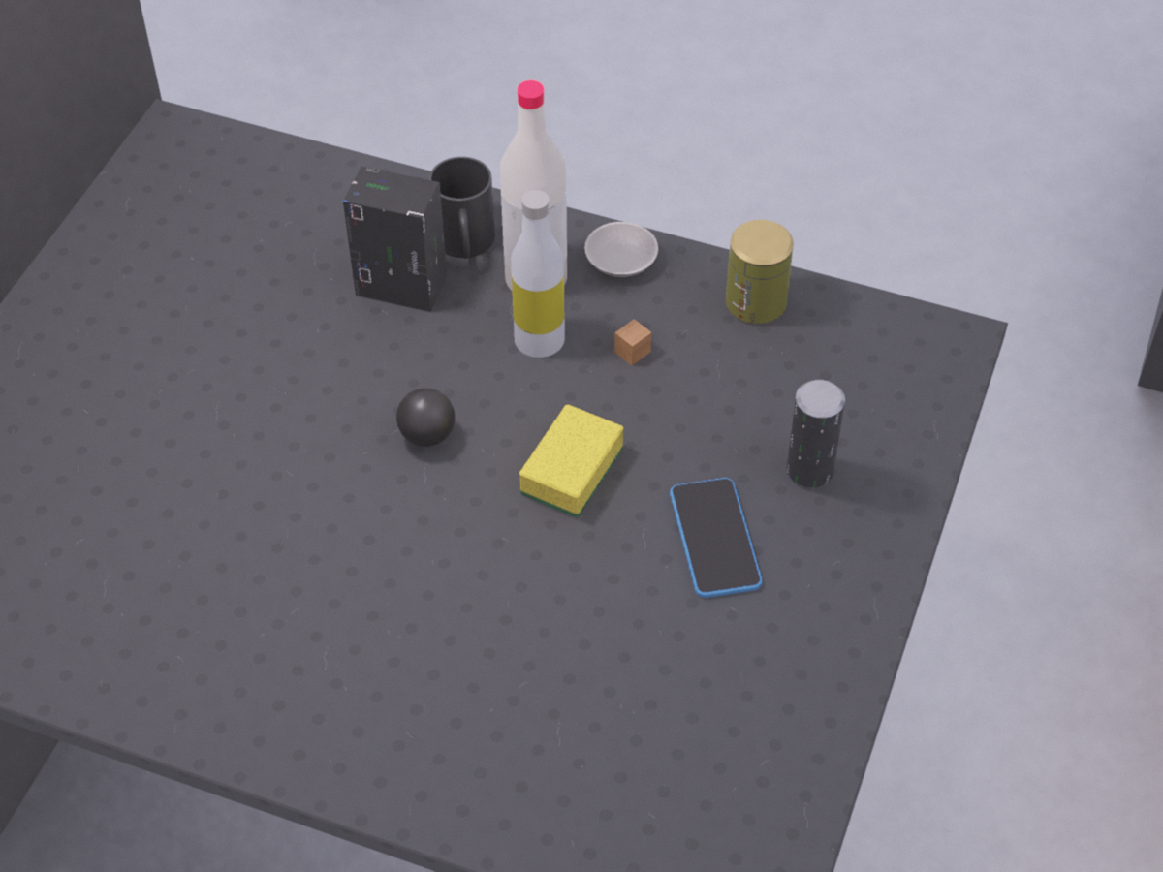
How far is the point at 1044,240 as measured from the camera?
138.15 inches

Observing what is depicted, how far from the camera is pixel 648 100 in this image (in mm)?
3747

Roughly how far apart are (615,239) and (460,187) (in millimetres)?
203

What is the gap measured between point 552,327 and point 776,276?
269 mm

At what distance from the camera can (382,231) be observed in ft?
7.489

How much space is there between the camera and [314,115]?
3.722m

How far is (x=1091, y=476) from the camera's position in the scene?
3.175 metres

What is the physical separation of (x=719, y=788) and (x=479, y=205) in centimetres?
79.4

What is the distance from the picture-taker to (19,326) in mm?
2359

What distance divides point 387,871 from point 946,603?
948 millimetres

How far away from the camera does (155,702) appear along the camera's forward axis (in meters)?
2.029

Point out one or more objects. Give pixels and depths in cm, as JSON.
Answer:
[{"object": "can", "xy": [815, 433], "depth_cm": 212.0}, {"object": "sponge", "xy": [571, 460], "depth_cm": 217.7}]

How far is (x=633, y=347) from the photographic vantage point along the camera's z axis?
229.2cm

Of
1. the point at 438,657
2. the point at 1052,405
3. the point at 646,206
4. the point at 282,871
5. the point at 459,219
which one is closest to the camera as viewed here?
the point at 438,657

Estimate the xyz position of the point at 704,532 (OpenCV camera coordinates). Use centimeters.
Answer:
(13.5, 10.6, 215.4)

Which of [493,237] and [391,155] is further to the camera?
[391,155]

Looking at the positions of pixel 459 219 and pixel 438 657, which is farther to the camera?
pixel 459 219

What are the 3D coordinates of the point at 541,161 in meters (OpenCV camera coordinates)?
(-0.046, -0.312, 2.226)
